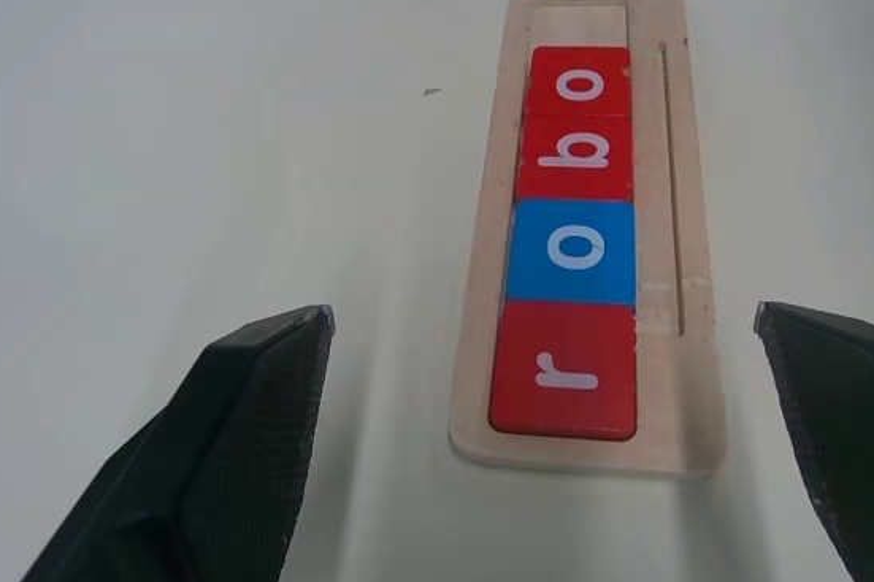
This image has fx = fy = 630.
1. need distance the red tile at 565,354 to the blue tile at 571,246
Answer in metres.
0.030 metres
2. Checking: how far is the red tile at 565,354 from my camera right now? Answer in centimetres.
14.2 centimetres
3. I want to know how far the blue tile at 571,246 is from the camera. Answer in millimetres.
158 millimetres
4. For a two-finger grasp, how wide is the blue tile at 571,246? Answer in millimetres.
31 millimetres
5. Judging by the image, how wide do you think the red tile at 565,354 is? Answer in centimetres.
3.1 centimetres
